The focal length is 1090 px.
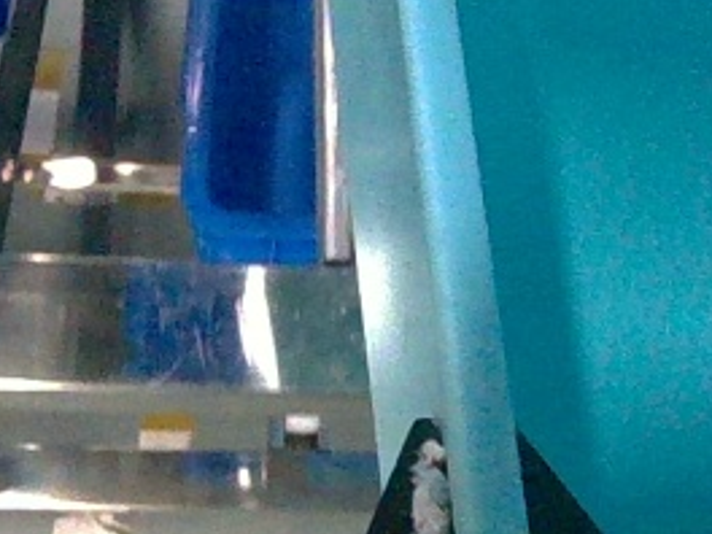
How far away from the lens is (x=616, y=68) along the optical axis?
0.589ft

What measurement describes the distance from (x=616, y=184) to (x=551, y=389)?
0.036m

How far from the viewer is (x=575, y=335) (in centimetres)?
16.7

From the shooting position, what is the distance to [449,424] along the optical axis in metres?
0.079

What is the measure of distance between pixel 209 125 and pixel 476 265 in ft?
1.876

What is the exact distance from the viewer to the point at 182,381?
0.919ft

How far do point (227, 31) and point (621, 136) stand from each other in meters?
0.537

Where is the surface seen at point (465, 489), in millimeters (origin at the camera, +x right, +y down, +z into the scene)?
(7, 15, 76)

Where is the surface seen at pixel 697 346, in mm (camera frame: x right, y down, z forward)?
(53, 12, 170)

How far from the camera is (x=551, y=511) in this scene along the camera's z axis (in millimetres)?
81

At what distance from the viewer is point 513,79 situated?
177 mm

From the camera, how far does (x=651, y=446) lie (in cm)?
16.5

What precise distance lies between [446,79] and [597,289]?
103 mm

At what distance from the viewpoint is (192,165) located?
1.986ft

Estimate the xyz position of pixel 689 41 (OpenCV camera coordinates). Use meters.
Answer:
(0.056, -0.038, 0.182)

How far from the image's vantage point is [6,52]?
0.770m

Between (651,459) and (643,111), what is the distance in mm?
56
